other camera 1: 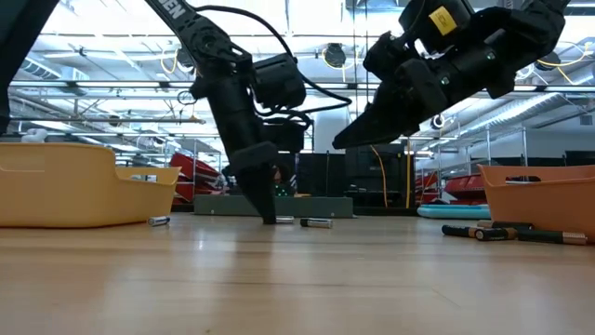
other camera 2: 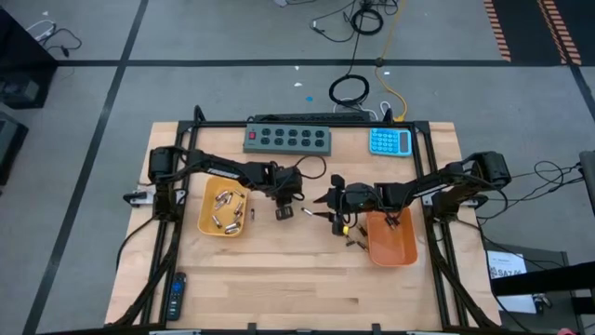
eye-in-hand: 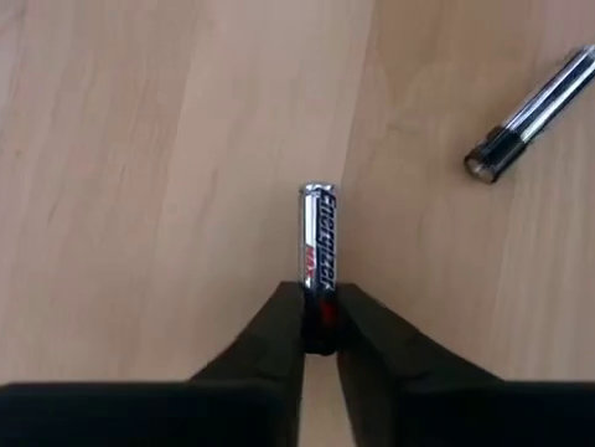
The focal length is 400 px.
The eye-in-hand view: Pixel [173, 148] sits eight centimetres from the camera.
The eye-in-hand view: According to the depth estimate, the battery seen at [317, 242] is eight centimetres from the camera.
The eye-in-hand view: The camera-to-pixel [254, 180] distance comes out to eight centimetres.
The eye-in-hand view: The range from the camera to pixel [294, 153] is eight centimetres.
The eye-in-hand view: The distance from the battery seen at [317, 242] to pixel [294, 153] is two centimetres.
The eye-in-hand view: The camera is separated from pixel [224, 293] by eight centimetres.
